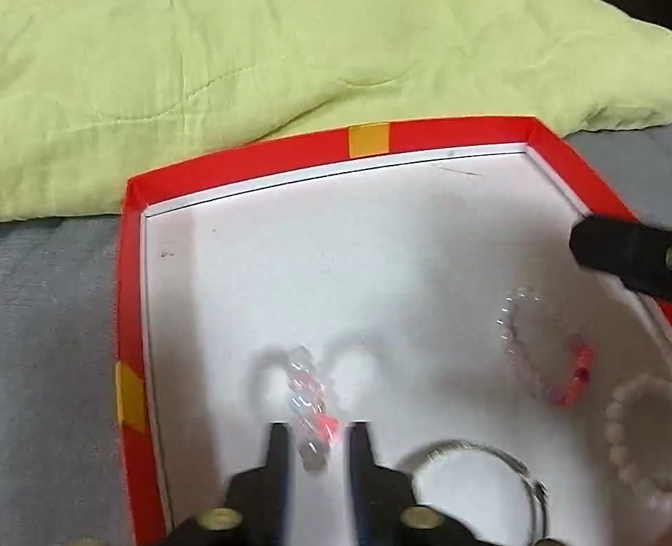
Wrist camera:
- camera to the spot at pixel 357,370 distance pls
- 0.176 metres.
- how far apart the spot at pixel 219,442 and the spot at pixel 130,135
- 0.169 metres.
- Distance from the spot at pixel 357,370 to the spot at pixel 297,129?
- 0.154 metres.
- Which one is closer up, the spot at pixel 444,503 or the spot at pixel 573,289?
- The spot at pixel 444,503.
- What distance is the spot at pixel 219,442 from the camera at?
- 0.156 metres.
- Given 0.33 metres, is the spot at pixel 130,135 nearer the camera than that?
- Yes.
- Say whether the spot at pixel 459,320 is located less than 0.25 metres from the camera that shot this.
- Yes.
